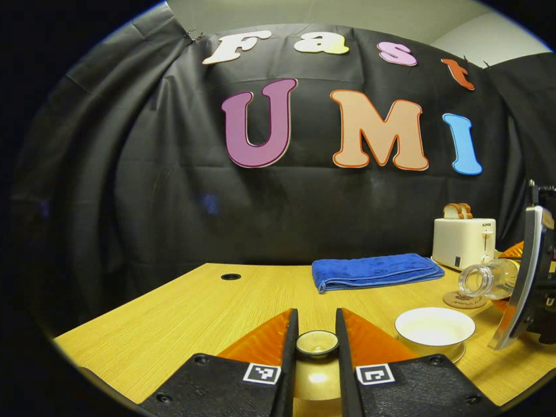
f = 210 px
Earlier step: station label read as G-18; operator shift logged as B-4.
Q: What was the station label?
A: The station label was G-18.
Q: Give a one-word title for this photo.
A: Tabletop
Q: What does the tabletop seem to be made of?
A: Light wood or wood laminate
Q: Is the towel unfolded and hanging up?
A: No, it's folded and lying flat.
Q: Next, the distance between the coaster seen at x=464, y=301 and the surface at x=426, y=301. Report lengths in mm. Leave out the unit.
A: 75
